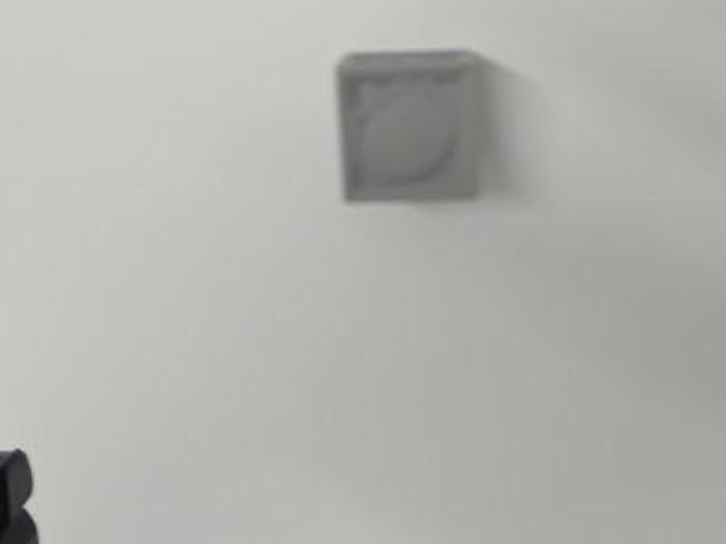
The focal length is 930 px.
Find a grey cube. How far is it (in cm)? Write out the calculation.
Location: (406, 104)
Edges: (341, 126), (478, 126)
Size in the image = 478 − 341 = 137 px
Real size ≈ 5.2 cm
Depth = focal length × real size ÷ size in the image = 930 × 5.2 ÷ 137 = 35.3 cm
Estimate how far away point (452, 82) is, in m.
0.352
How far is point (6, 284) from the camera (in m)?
0.423
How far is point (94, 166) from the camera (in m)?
0.408
